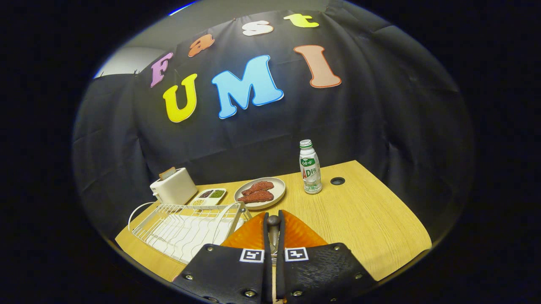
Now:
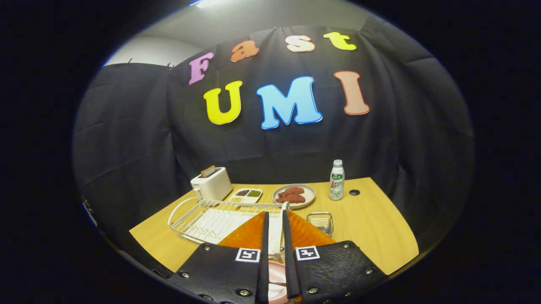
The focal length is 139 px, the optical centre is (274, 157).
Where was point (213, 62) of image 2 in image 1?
[172, 61]
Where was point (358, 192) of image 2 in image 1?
[343, 181]
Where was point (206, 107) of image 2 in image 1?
[165, 106]
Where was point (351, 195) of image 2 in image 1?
[334, 185]
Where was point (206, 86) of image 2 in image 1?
[165, 86]
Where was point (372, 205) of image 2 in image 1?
[362, 195]
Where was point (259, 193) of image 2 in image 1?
[222, 193]
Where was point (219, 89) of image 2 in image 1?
[176, 86]
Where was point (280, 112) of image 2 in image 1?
[237, 96]
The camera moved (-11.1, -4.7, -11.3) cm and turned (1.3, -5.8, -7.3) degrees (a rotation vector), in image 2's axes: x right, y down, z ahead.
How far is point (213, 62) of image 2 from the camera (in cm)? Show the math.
Match in image 1: (172, 61)
Lens distortion: too large to triangulate
Estimated depth ≈ 72.2 cm
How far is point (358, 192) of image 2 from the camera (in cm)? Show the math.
Match in image 1: (343, 181)
Lens distortion: too large to triangulate
Estimated depth ≈ 54.2 cm
